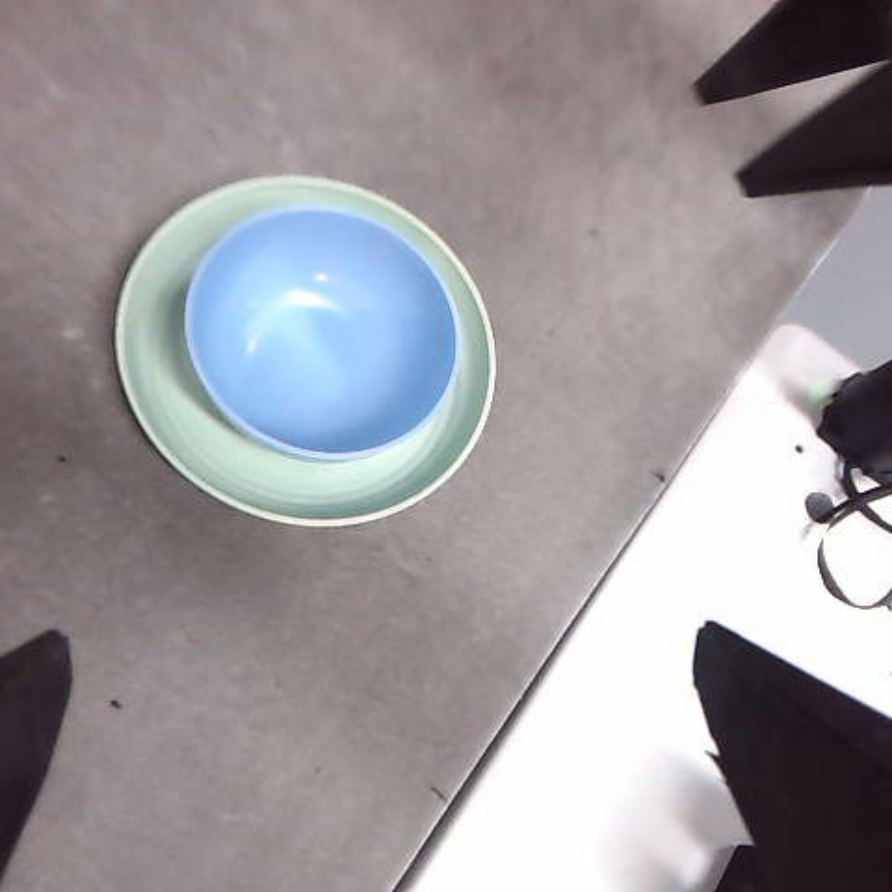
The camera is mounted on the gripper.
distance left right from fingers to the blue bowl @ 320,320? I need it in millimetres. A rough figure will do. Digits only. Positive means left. +37
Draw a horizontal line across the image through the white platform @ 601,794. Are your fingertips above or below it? above
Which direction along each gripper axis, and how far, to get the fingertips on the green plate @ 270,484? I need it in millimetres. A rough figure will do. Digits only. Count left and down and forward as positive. +60, +98, +293
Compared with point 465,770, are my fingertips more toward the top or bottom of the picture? top
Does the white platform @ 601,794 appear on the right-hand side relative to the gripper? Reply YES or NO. YES
